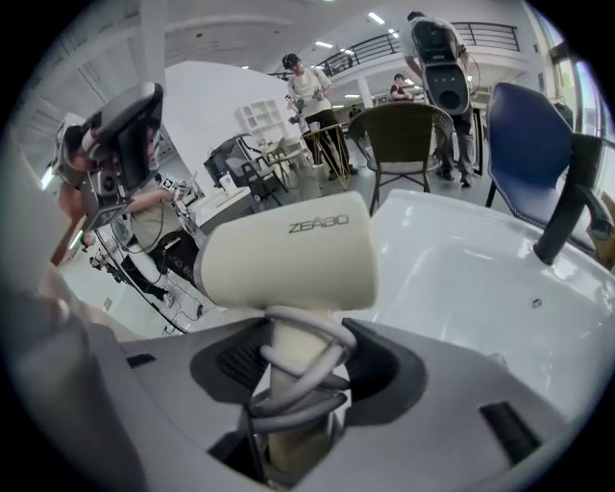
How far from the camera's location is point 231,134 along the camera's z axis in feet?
7.786

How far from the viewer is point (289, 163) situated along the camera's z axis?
10.533ft

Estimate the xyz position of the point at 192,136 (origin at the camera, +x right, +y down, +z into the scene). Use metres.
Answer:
(-2.142, -2.022, 1.838)

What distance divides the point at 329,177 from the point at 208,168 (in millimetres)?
2124

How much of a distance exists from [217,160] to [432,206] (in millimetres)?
2582

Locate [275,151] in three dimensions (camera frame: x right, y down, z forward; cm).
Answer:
(-66.7, -186.4, 248.5)

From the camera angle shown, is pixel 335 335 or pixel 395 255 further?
pixel 395 255

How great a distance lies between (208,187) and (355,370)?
3.146 metres

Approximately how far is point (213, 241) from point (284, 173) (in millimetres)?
3296

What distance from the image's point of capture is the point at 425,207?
0.221 metres

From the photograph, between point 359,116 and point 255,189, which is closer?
point 359,116

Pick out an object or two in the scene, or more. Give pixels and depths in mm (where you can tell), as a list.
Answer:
- sink counter (460, 279)
- hair dryer (289, 255): 72 mm
- faucet (567, 210)

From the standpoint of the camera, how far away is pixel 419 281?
148 mm

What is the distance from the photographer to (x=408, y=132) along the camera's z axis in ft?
1.399

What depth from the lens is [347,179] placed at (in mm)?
1794

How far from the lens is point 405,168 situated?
582 millimetres

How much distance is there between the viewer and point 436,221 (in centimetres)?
19.1
